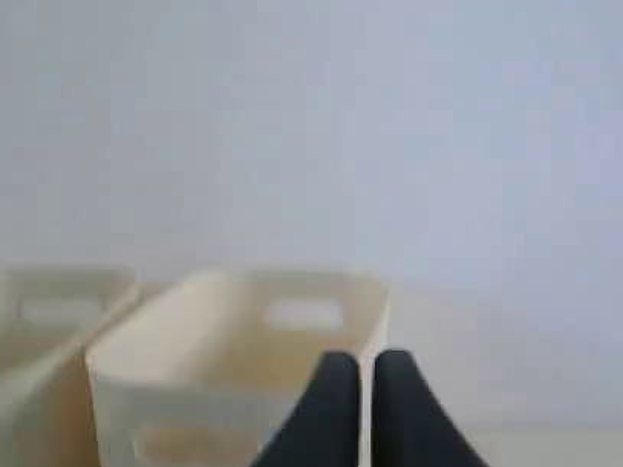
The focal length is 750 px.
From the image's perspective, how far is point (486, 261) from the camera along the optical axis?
0.663 metres

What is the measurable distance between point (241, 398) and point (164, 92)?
321 mm

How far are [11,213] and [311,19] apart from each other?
320 mm

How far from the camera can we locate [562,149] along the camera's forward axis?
633 millimetres

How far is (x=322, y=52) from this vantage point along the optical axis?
639 mm

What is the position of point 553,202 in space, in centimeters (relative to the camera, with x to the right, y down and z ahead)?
(21.1, -2.7, 64.4)

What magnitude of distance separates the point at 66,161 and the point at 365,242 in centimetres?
27.2

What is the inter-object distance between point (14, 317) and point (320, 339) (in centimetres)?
27.8

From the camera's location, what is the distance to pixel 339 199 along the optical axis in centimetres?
66.7

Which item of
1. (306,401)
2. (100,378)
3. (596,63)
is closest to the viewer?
(306,401)

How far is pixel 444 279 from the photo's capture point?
671 millimetres

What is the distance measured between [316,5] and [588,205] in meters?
0.291

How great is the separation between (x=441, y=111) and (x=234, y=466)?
0.340 metres

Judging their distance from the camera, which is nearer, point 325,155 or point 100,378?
point 100,378

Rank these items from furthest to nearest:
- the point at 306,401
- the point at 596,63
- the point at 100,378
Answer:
the point at 596,63 → the point at 100,378 → the point at 306,401

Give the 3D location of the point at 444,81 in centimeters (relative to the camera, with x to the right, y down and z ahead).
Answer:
(11.3, -12.9, 63.2)

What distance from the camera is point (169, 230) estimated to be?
0.691m

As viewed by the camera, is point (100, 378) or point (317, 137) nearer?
point (100, 378)

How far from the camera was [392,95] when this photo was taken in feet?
2.101

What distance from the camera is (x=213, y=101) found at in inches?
25.95

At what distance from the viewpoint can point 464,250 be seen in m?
0.663

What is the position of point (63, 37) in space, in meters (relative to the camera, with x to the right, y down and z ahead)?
(-0.210, -0.167, 0.661)

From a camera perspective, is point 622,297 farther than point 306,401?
Yes
